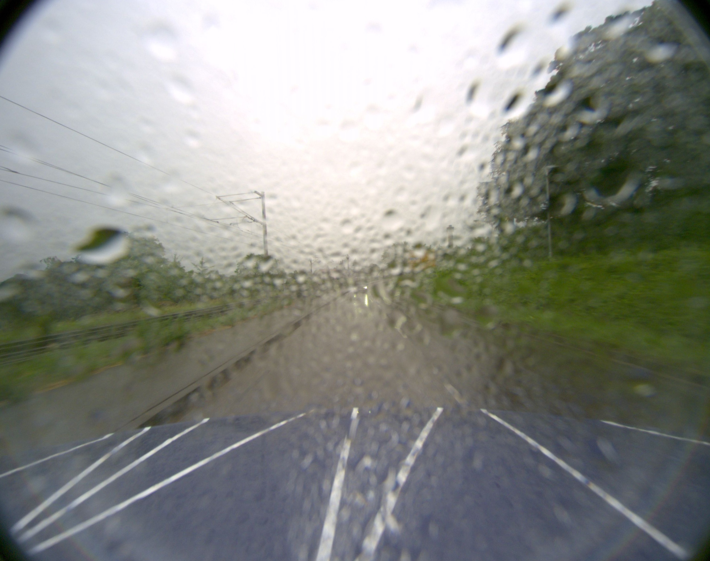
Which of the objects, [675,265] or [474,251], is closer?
[675,265]

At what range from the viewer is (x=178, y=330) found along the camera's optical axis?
5.71 metres

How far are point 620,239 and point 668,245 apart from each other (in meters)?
1.97

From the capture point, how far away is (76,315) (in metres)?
32.7

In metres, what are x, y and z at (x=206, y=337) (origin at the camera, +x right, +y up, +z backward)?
(-4.14, -1.48, -6.87)

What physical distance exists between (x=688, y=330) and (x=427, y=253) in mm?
25086

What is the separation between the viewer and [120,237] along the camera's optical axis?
52.8 meters

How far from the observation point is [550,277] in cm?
933

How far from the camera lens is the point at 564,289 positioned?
8.15 metres

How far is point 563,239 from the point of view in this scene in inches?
622

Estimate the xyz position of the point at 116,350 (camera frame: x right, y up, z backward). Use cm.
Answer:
(-537, -151, -557)

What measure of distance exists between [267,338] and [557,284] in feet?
31.8

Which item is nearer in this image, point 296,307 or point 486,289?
point 486,289

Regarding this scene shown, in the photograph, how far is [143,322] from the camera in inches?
575

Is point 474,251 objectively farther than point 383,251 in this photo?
No

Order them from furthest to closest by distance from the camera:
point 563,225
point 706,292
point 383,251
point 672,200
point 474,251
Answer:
point 383,251 → point 474,251 → point 563,225 → point 672,200 → point 706,292

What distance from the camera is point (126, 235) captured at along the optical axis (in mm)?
53515

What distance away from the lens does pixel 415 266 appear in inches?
1143

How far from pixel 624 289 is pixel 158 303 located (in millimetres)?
38209

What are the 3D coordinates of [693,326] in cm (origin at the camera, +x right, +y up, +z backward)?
(607, -78, -448)

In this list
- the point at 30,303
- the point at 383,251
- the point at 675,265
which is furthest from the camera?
the point at 383,251

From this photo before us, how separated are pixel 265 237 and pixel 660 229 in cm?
1854

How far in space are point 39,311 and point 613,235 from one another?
5429 cm
